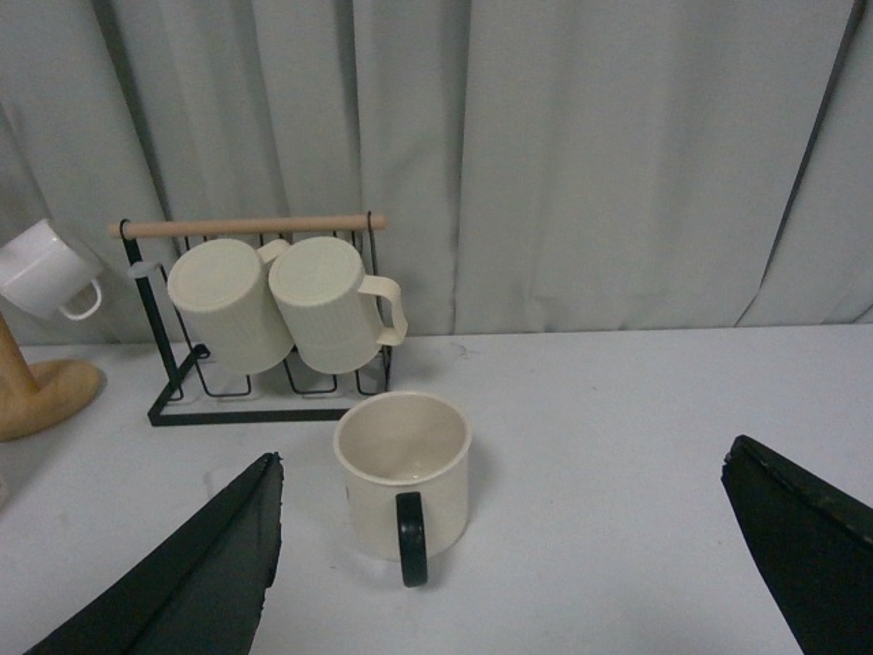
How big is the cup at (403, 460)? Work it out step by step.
Actual span ≈ 13.2 cm
Edge pixels: (403, 392), (403, 579)
Apparent span = 579 - 392 = 187 px
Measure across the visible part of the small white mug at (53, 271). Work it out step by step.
Actual span ≈ 6.9 cm
Edge pixels: (26, 311), (71, 247)
Apparent span = √((71 - 26)² + (311 - 247)²) = 78 px
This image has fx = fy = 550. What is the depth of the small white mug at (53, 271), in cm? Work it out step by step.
Depth = focal length · actual span / apparent span = 550 · 6.9 / 78 = 48.7 cm
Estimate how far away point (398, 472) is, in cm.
45.0
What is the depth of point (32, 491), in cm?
44.6
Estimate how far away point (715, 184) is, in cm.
52.8
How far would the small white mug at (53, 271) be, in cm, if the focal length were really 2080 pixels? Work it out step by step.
Depth = focal length · actual span / apparent span = 2080 · 6.9 / 78 = 184.0 cm
